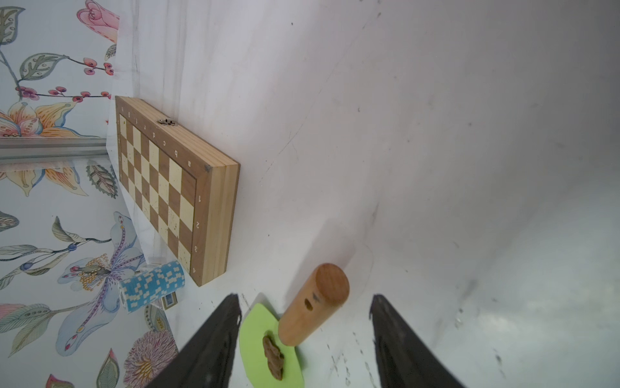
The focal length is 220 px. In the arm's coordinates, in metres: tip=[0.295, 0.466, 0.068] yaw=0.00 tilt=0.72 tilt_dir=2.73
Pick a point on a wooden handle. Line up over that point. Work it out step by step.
Wooden handle: at (321, 296)
Going straight down, the gripper lands at: (332, 283)
Offset right in the picture: about -0.003 m
Offset up in the picture: about -0.006 m
Picture right, in the arm's axes = (cos(yaw), sin(yaw)) = (cos(0.00), sin(0.00)) = (1.000, 0.000)
Picture up, in the arm's axes = (-sin(yaw), cos(yaw)) = (0.000, 1.000)
Move = offset right * picture right + offset up * picture up = -0.003 * (1.000, 0.000) + (-0.006) * (0.000, 1.000) = (-0.003, -0.006) m
Target = tip + move = (0.295, 0.466) + (-0.003, -0.006) = (0.292, 0.460) m
Distance to move = sqrt((-0.003)^2 + (-0.006)^2) = 0.007 m
Lined up already (within 0.02 m)? 0.007 < 0.02, so yes
